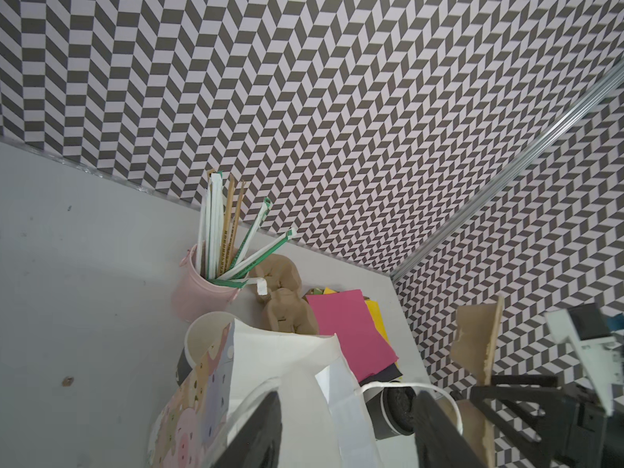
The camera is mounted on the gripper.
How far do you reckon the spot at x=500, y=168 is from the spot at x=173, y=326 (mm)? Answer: 953
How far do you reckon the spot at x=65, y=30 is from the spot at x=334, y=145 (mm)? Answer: 479
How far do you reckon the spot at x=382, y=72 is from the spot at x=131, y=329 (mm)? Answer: 646
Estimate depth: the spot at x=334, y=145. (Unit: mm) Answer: 654
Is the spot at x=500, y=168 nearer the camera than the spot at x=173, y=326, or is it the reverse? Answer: spot at x=173, y=326
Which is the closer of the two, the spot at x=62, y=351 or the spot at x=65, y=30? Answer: spot at x=62, y=351
